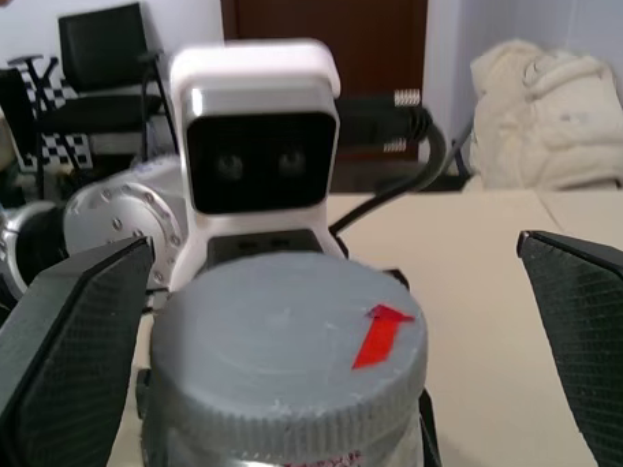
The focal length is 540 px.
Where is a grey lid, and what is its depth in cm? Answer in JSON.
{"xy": [256, 344], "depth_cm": 8.6}
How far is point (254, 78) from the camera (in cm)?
14.2
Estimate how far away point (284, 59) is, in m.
0.15
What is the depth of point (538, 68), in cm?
120.5
